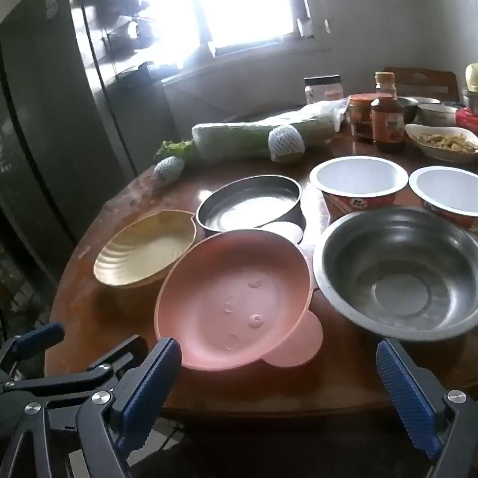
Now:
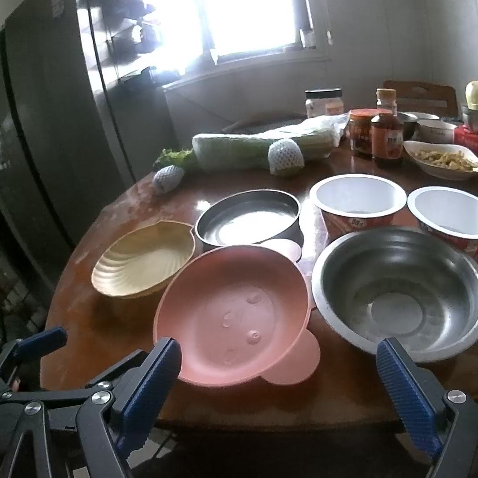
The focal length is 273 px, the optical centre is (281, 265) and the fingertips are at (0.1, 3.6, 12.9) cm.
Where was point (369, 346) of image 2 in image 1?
[373, 326]
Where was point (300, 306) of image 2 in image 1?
[303, 288]
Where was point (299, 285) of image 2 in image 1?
[301, 268]
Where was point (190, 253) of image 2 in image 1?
[192, 240]
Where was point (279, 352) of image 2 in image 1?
[281, 335]
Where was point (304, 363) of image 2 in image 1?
[307, 344]
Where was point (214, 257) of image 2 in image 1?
[215, 243]
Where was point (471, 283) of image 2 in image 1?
[476, 263]
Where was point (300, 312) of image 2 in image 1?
[303, 294]
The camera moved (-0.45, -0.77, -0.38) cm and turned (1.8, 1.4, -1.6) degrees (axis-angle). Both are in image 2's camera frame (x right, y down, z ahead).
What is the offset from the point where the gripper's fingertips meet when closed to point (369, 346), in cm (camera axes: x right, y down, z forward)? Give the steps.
Same point in image 1: (373, 326)
Lens distortion: too large to triangulate
Depth by eye ≈ 15.6 cm
Right of the camera ≈ 5.4 cm
Down from the camera ≈ 4.9 cm
Offset = (right, down, depth) - fingertips = (5.4, 4.9, 15.6) - (0.1, 3.6, 12.9) = (5.3, 1.3, 2.7) cm
Between the fingers? no
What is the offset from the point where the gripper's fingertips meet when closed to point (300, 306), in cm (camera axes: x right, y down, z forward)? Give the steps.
Same point in image 1: (303, 288)
Lens distortion: small
With the camera's turn undone = (303, 288) rotated by (-1.8, -1.4, 1.6) degrees = (296, 297)
Disparity in y = 297 - 306 = -9 px, too small to triangulate
Depth by eye ≈ 21.8 cm
Right of the camera = (x - centre x) × depth / focal length = (300 - 281) × 21.8 / 273 = 1.5 cm
Down from the camera = (y - centre y) × depth / focal length = (306 - 265) × 21.8 / 273 = 3.3 cm
Offset = (right, down, depth) - fingertips = (1.5, 3.3, 21.8) - (0.1, 3.6, 12.9) = (1.4, -0.3, 8.9) cm
Between the fingers? no
